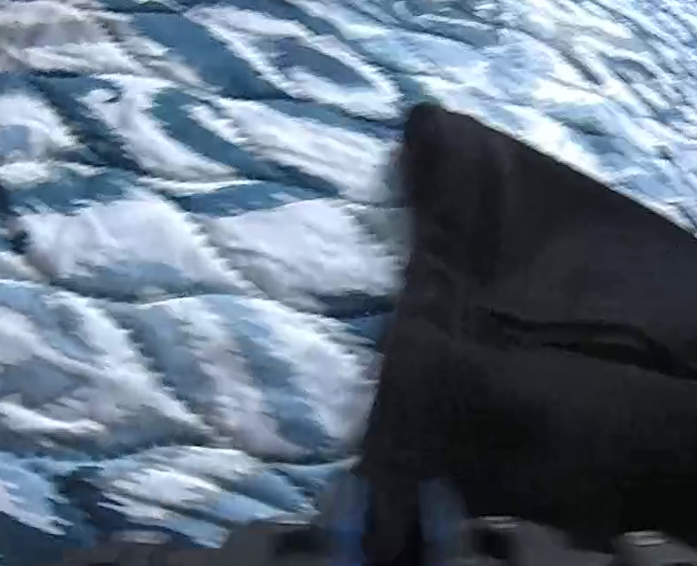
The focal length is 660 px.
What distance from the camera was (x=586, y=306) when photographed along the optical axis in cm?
23.6

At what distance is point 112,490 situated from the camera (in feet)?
0.46

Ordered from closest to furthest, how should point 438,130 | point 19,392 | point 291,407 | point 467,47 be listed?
1. point 19,392
2. point 291,407
3. point 438,130
4. point 467,47

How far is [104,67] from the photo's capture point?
21.3 centimetres

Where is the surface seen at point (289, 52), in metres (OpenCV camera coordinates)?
(-0.025, -0.096, 0.263)

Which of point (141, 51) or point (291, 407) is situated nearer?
point (291, 407)

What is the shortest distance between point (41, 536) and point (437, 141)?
0.19m

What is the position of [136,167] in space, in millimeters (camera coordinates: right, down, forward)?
(-65, -36, 194)

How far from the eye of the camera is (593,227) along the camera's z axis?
10.56 inches

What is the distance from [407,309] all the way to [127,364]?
0.281ft

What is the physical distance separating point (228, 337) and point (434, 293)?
6.9 centimetres

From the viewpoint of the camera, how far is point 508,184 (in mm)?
250

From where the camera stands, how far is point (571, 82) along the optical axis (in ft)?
1.25

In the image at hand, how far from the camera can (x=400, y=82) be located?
287 mm

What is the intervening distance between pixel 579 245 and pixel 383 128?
92 mm

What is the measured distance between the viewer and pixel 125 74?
21.6 centimetres

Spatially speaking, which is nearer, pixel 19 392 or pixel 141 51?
pixel 19 392

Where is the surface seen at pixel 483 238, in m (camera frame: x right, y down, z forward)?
(0.048, -0.016, 0.233)

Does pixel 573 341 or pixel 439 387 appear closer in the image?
pixel 439 387

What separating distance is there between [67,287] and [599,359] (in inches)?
6.67

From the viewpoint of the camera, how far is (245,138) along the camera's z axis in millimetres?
221

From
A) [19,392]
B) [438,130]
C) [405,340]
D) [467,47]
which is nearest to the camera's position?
[19,392]

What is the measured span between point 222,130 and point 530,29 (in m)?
0.27
